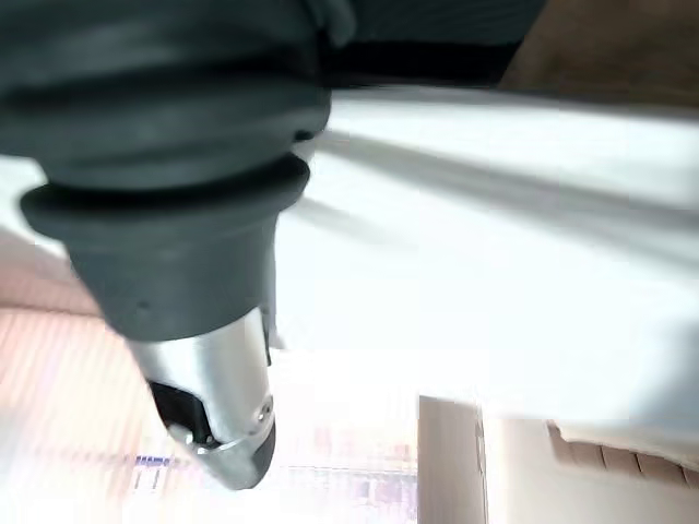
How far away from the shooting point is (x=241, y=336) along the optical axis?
206mm

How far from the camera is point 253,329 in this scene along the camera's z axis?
0.695 ft

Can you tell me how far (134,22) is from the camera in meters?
0.107

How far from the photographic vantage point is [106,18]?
0.105 m

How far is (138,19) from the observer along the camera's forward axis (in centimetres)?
10.6

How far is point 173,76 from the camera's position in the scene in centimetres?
11.8

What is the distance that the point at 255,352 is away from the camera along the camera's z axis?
223 mm
